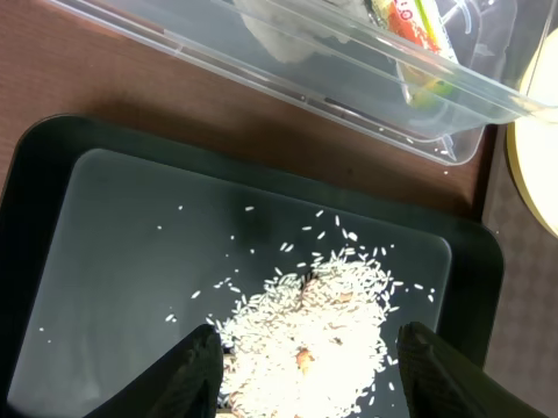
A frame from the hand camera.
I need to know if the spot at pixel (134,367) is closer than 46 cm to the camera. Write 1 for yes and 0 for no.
1
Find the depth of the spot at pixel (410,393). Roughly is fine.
Estimated at 8 cm.
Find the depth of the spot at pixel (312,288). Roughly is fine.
Its depth is about 24 cm.
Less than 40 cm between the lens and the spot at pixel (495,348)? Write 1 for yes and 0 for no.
1
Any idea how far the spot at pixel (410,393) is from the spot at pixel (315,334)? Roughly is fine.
approx 17 cm
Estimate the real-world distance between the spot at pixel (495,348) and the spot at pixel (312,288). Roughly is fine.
I get 14 cm.
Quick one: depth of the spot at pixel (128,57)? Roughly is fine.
The spot at pixel (128,57) sits about 23 cm away.
